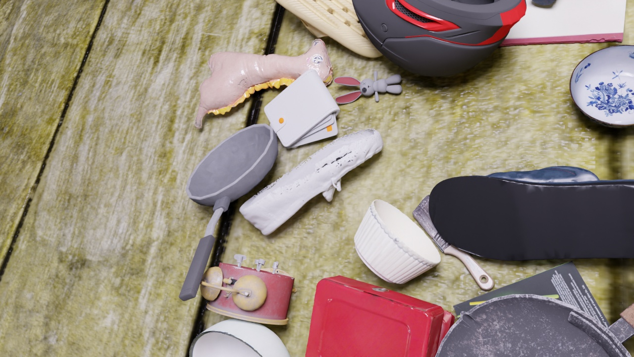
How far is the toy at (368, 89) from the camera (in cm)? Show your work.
Endpoints: (334, 81), (401, 77)
Actual size ≈ 11.0 cm
Size in the image = √((401 − 334)² + (81 − 77)²) = 67 px
Focal length ≈ 450 px
Distance = focal length × actual size / size in the image = 450 × 11.0 / 67 = 73.9 cm
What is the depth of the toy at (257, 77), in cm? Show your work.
Endpoints: (199, 93), (327, 49)
Actual size ≈ 24.9 cm
Size in the image = √((327 − 199)² + (93 − 49)²) = 135 px
Distance = focal length × actual size / size in the image = 450 × 24.9 / 135 = 83.0 cm
